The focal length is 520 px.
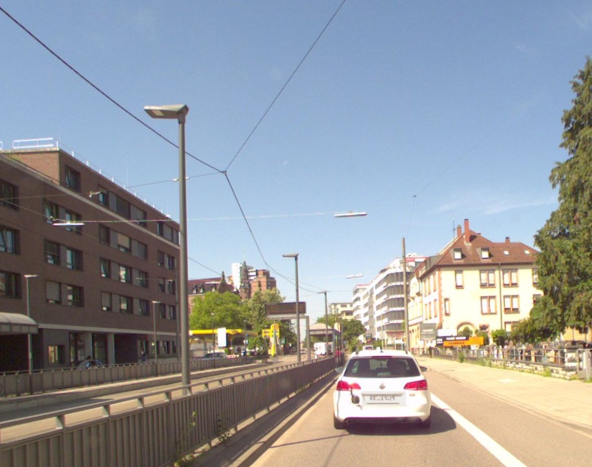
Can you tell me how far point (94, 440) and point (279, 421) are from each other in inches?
219

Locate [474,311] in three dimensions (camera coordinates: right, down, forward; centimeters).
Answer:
(2251, 950, 6289)

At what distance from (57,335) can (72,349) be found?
30.6ft

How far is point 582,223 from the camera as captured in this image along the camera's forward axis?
2470 cm

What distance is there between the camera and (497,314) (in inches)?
2487

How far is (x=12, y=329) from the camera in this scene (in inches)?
724

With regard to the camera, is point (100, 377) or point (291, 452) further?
point (100, 377)

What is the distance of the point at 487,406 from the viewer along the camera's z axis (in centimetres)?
1153

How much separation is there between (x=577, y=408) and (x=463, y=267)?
2219 inches

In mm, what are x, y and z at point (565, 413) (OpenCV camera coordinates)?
(5504, 3547, 9594)

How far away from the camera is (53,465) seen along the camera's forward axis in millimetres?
3901

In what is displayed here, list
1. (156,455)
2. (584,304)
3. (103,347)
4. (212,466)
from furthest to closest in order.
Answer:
(103,347) > (584,304) > (212,466) > (156,455)

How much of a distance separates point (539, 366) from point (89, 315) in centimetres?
3715

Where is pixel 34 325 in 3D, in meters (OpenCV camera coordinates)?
(-9.04, 3.32, 19.41)

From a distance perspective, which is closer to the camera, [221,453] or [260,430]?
[221,453]

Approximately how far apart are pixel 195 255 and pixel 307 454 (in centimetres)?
329

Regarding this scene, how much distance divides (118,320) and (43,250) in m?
11.1

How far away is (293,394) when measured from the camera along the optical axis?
50.2 feet

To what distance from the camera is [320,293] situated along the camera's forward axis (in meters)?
30.6

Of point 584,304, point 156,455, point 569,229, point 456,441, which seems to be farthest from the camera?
point 569,229

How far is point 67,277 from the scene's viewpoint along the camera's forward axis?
141 feet

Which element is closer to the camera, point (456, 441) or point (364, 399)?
point (456, 441)

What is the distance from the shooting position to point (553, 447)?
6539 millimetres
